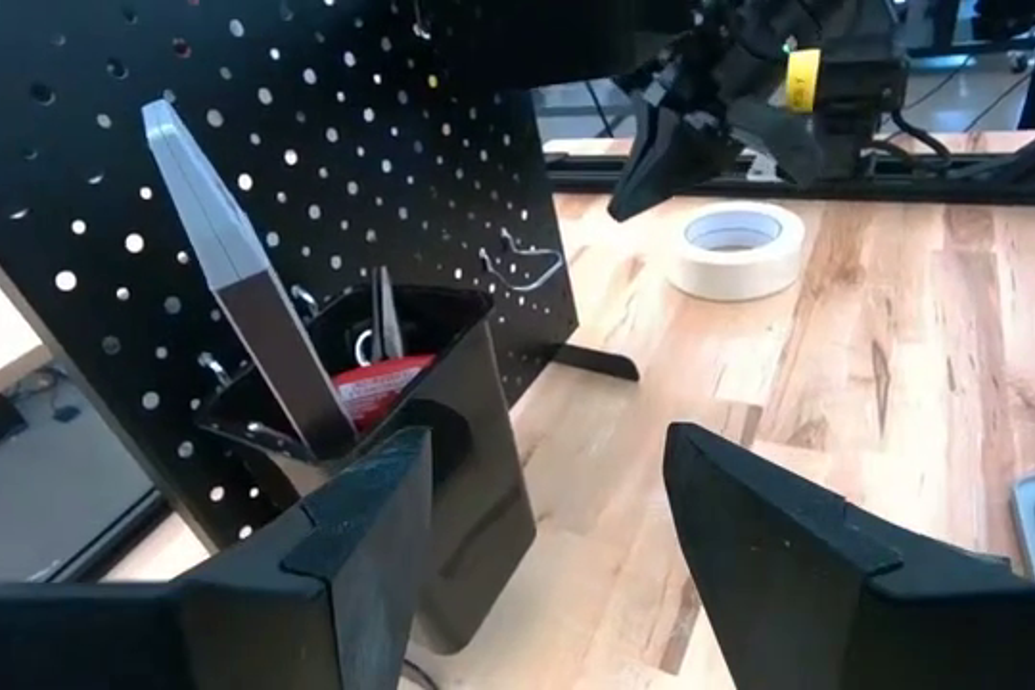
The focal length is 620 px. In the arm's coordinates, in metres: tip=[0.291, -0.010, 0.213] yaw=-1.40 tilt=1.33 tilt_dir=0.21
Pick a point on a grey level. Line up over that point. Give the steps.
Grey level: pixel (232, 288)
Going straight down, the gripper lands: below the picture
Gap right in the picture ≈ -0.076 m
Gap up in the picture ≈ 0.060 m
Picture right, in the arm's axes = (cos(yaw), sin(yaw)) = (cos(-1.40), sin(-1.40)) = (0.170, -0.985)
Picture up, in the arm's axes = (-sin(yaw), cos(yaw)) = (0.985, 0.170)
Move = gap right × picture right + gap up × picture up = -0.076 × (0.170, -0.985) + 0.060 × (0.985, 0.170) = (0.046, 0.085) m
Goal = tip + move = (0.291, -0.010) + (0.046, 0.085) = (0.337, 0.075) m
Length of the move = √(0.046² + 0.085²) = 0.097 m
Already lined up (within 0.02 m)? 0.097 ≥ 0.02, so no
